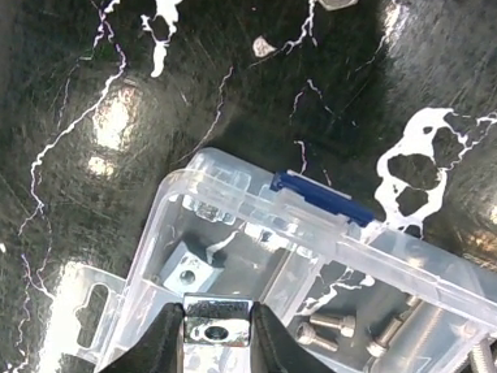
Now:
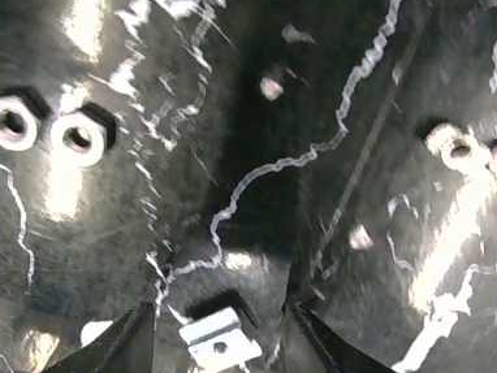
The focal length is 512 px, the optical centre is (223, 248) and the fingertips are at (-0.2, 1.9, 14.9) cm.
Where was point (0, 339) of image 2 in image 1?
[310, 121]
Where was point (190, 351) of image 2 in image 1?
out of view
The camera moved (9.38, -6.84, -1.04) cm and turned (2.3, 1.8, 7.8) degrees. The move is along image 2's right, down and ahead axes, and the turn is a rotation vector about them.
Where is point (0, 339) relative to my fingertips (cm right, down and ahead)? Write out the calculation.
In image 1: (310, 121)
Lens distortion: small
Without the rotation = (310, 121) rotated by (-2.3, -1.8, -7.8) degrees = (276, 134)
Parallax in x = 276 − 0 = 276 px
Pixels from centre = 276 − 223 = 53 px
Depth = (focal length × move right − pixels from centre × move ahead) / parallax = (512 × 9.38 − 53 × (-1.04)) / 276 = (4802.56 − (-55.12)) / 276 = 4857.68 / 276 = 17.6 cm
Right of the camera = (x − centre x) × depth / focal length = (0 − 223) × 17.6 / 512 = -7.7 cm
Down from the camera = (y − centre y) × depth / focal length = (339 − 248) × 17.6 / 512 = 3.1 cm
From the fingertips = (right, down, depth) − fingertips = (-7.7, 3.1, 17.6) − (-0.2, 1.9, 14.9) = (-7.5, 1.2, 2.7) cm
Between the fingers? no
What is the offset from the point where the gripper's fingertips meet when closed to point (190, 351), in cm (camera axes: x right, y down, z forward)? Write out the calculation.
In image 1: out of view, so can't triangulate
Estimated depth ≈ 15.8 cm
Right of the camera = (x − centre x) × depth / focal length = (190 − 223) × 15.8 / 512 = -1.0 cm
Down from the camera = (y − centre y) × depth / focal length = (351 − 248) × 15.8 / 512 = 3.2 cm
From the fingertips = (right, down, depth) − fingertips = (-1.0, 3.2, 15.8) − (-0.2, 1.9, 14.9) = (-0.8, 1.3, 0.9) cm
Between the fingers? maybe
